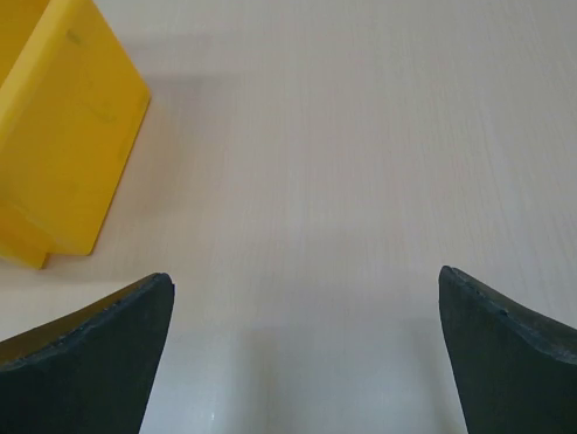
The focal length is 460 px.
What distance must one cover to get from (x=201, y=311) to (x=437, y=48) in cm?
18.8

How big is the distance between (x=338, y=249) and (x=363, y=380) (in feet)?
0.187

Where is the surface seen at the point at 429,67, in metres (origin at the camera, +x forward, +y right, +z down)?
(0.247, 0.077, -0.081)

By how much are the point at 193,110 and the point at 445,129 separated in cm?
13.6

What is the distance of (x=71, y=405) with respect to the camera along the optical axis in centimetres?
9.2

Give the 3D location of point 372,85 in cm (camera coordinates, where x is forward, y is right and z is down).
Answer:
(24.8, 4.5, -7.1)

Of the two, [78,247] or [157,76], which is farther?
[157,76]

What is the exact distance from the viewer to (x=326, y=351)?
0.604 ft

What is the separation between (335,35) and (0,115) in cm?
18.0

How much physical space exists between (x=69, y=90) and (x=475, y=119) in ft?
0.613

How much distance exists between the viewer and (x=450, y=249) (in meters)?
0.195

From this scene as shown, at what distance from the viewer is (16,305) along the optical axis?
221mm

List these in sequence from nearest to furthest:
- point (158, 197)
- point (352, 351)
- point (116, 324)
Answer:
point (116, 324) < point (352, 351) < point (158, 197)

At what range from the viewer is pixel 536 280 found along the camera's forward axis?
0.181 meters

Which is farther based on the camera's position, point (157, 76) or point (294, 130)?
point (157, 76)

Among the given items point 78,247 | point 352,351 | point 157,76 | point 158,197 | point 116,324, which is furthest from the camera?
point 157,76

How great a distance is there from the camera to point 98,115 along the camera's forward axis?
22.0cm

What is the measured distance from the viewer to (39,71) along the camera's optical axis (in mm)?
179

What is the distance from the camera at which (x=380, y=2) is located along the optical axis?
0.912 feet

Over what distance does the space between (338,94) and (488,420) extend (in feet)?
0.608

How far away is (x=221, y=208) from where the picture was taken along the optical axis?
226 millimetres

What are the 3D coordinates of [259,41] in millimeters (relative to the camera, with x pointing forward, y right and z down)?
(279, -17, -105)

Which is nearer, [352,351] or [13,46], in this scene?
[352,351]
